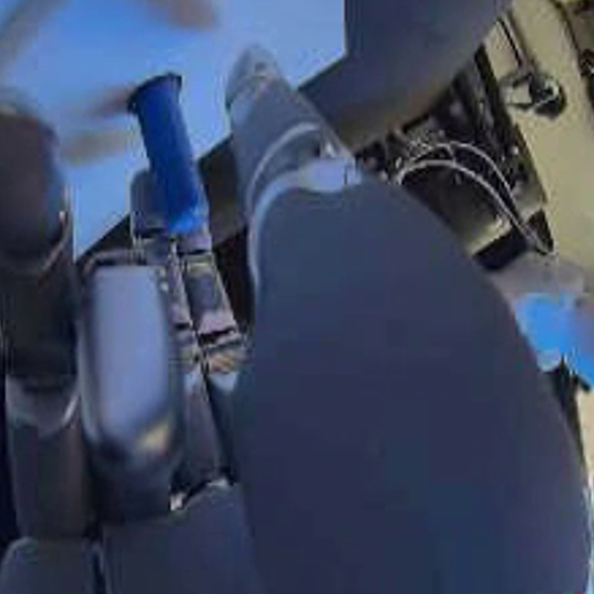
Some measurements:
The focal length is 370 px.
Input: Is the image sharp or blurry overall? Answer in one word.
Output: Blurry
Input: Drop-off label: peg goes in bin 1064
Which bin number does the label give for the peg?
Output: Bin 1064
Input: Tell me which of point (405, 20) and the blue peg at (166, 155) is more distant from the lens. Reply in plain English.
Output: Checking point (405, 20) against the blue peg at (166, 155), the farther from the camera turns out to be point (405, 20).
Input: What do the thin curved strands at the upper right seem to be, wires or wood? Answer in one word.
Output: Wires
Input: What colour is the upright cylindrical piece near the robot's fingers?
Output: Dark blue
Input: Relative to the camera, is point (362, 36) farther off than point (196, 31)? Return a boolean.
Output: true
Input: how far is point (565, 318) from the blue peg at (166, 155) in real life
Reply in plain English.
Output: Point (565, 318) lies at a distance from the blue peg at (166, 155) of about 496 mm.
